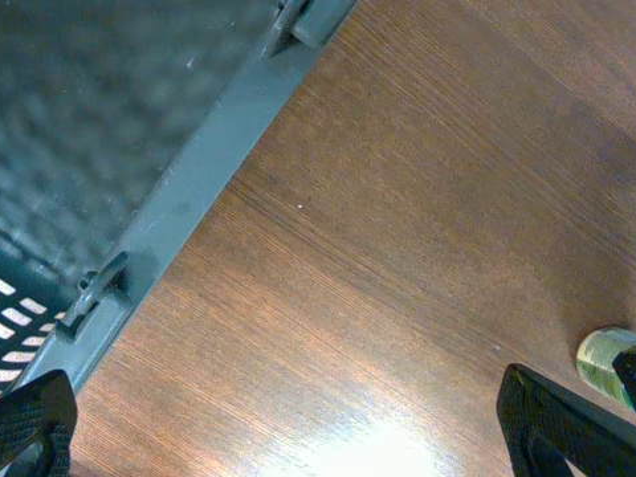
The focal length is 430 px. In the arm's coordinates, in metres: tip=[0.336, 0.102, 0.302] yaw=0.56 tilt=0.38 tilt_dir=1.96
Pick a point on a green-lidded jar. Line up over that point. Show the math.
Green-lidded jar: pixel (608, 342)
Going straight down, the gripper lands at: (266, 248)
Error right in the image ≈ 0.330 m
Error up in the image ≈ -0.087 m
Image right, in the arm's axes = (cos(yaw), sin(yaw)) = (cos(0.56), sin(0.56)) = (0.847, 0.531)
Image up, in the arm's axes = (-sin(yaw), cos(yaw)) = (-0.531, 0.847)
Move = error right × image right + error up × image up = 0.330 × (0.847, 0.531) + (-0.087) × (-0.531, 0.847) = (0.326, 0.102) m
Target = tip + move = (0.336, 0.102) + (0.326, 0.102) = (0.662, 0.204) m
Length of the move = √(0.326² + 0.102²) = 0.342 m
Lined up to begin with (within 0.02 m)? 0.342 ≥ 0.02, so no
